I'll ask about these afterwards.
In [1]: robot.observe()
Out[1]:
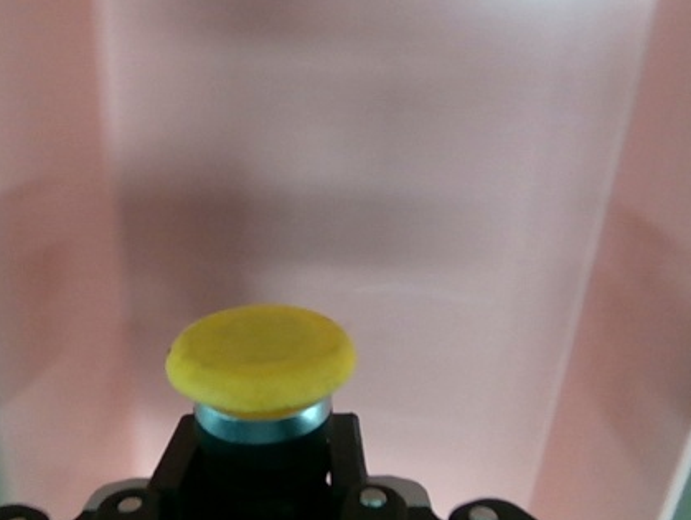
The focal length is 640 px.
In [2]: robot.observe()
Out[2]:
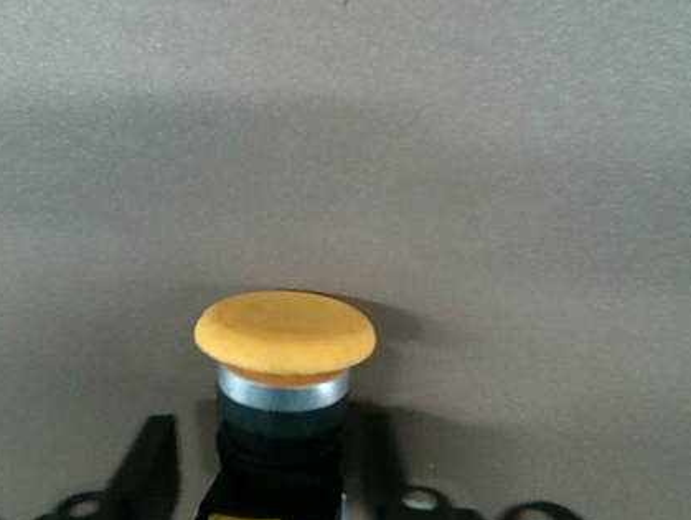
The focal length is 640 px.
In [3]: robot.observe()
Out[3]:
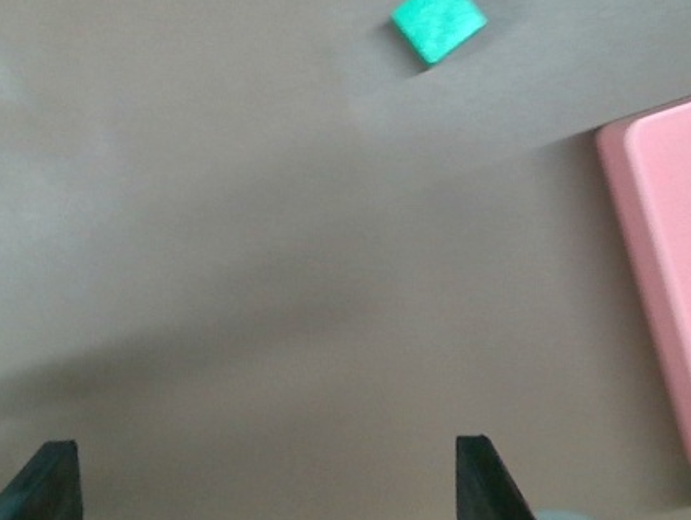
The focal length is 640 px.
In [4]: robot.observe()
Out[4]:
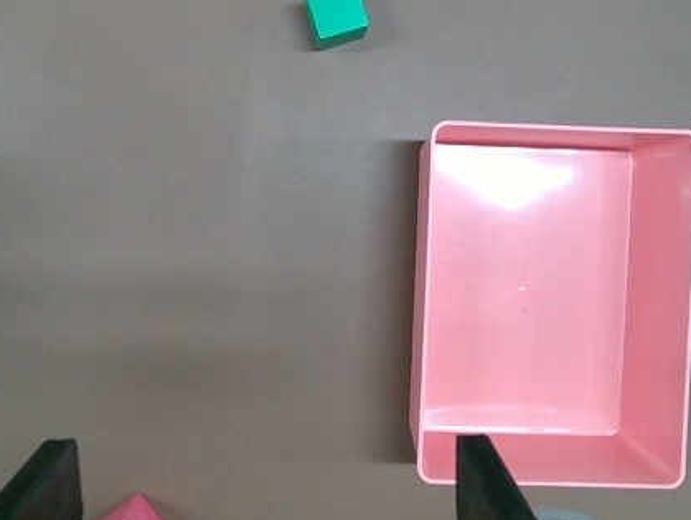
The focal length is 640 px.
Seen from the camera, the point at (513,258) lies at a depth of 671 millimeters.
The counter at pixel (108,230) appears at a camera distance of 642 millimeters.
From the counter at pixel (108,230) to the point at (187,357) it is 154 millimeters.
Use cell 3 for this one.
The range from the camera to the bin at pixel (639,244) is 501 millimeters.
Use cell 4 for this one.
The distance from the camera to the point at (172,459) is 671 millimeters.
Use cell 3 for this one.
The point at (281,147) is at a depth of 534 millimeters.
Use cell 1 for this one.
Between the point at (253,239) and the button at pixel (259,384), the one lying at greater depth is the point at (253,239).
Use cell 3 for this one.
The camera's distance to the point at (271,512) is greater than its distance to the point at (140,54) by 92 millimeters.
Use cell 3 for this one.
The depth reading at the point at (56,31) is 524 millimeters.
